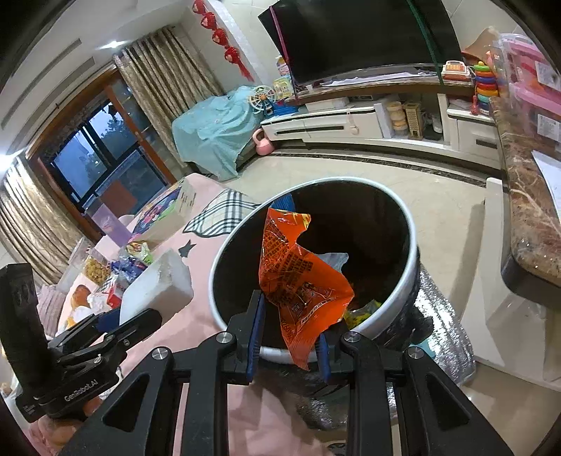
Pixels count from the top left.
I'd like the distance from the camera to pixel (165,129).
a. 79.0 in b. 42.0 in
a
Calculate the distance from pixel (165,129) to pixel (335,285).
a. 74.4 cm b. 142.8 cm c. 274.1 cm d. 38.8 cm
c
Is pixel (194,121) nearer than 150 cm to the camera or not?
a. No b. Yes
a
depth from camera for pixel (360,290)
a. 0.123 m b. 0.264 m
b
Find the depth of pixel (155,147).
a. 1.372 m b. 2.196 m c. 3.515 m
b
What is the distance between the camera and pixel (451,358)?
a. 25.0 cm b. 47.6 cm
a
